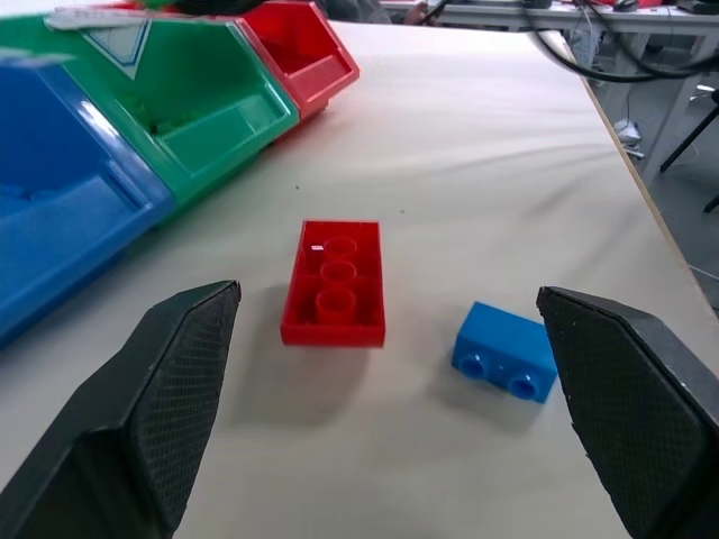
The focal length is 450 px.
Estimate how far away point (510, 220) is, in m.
0.227
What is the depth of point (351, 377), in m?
0.147
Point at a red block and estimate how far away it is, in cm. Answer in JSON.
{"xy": [335, 303], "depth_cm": 14.8}
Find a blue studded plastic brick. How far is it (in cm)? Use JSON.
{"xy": [81, 195], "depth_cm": 15.6}
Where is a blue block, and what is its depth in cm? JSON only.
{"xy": [502, 348], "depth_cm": 13.6}
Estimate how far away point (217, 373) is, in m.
0.089
